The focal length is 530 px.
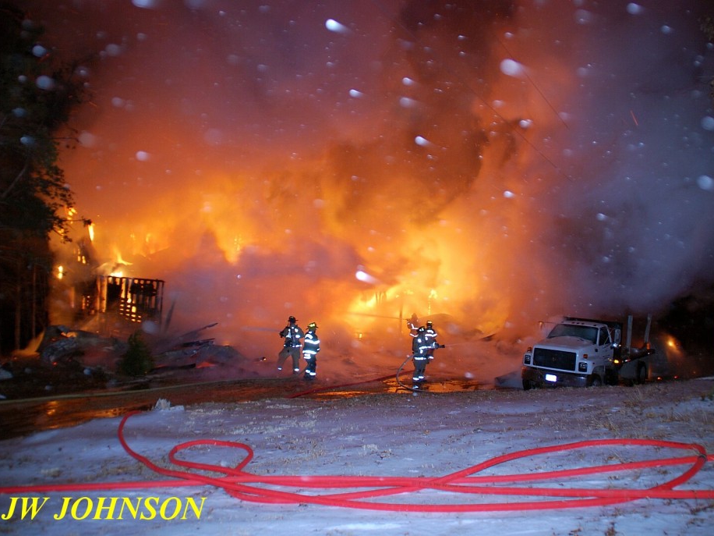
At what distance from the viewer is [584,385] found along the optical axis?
12.3m

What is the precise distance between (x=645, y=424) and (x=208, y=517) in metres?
4.78

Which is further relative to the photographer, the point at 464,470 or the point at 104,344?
the point at 104,344

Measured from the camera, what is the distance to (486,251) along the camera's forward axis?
27.4m

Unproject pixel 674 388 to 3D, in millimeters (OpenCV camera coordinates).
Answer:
(5848, 2209, 9717)

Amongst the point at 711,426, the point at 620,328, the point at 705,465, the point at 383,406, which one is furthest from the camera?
the point at 620,328

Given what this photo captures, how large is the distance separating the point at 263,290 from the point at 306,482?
1782 centimetres

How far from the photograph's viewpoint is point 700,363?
20.2 metres

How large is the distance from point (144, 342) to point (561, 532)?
554 inches

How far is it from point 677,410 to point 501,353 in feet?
46.9

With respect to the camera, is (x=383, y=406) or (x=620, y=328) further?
(x=620, y=328)

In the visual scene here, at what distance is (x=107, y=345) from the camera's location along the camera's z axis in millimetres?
16289

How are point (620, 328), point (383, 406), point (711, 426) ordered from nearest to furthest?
1. point (711, 426)
2. point (383, 406)
3. point (620, 328)

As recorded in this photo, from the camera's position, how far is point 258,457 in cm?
538

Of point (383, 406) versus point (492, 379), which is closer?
point (383, 406)

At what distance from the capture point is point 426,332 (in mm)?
13182

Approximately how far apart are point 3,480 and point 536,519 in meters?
4.82

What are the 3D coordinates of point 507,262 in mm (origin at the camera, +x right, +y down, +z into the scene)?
(7472, -271, 26165)

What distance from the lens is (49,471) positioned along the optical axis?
5.19 meters

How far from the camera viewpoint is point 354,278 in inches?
1013

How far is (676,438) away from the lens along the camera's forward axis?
16.8 ft

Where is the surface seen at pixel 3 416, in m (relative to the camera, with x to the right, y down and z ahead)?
(-6.47, 2.71, 9.70)

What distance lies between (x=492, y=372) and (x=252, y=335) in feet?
28.5
